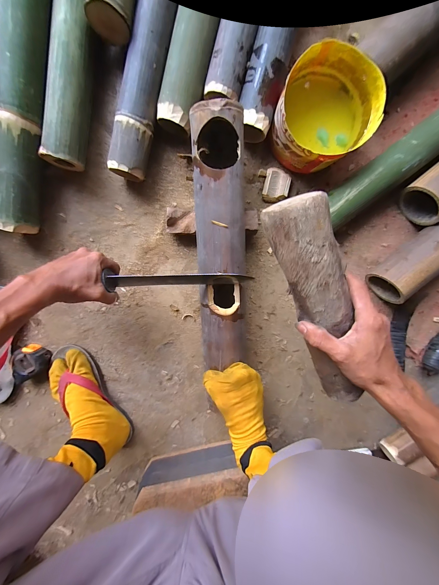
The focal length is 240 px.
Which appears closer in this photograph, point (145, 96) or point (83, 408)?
point (145, 96)

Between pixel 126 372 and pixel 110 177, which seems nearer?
pixel 110 177

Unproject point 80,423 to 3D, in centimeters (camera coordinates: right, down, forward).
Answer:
(-25.1, 23.7, 43.6)

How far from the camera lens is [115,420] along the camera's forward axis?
470 mm

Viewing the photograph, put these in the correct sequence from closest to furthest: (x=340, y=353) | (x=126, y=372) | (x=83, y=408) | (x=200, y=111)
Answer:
(x=340, y=353)
(x=200, y=111)
(x=83, y=408)
(x=126, y=372)

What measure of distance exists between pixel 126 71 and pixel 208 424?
65.6cm

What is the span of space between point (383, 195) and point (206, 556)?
0.594m

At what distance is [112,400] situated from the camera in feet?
1.672

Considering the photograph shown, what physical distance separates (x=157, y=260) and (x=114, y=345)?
197mm

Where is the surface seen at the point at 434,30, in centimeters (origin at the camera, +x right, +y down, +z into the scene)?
(33.1, -40.2, 37.2)

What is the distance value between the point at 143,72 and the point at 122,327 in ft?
1.413

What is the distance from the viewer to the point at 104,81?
1.342 feet

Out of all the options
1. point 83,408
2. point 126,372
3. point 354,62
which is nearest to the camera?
point 354,62

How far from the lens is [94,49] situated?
0.387 metres

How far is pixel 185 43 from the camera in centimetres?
35.5

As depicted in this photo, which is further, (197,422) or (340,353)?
(197,422)

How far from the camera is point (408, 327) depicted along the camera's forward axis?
0.501 meters

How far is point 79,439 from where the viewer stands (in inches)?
16.42

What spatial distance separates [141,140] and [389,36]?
1.304ft

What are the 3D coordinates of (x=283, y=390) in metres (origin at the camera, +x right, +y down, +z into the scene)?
(0.139, 0.215, 0.527)

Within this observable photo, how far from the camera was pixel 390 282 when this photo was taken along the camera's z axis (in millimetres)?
420

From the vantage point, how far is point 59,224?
1.475 feet

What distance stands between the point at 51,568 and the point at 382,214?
714 mm
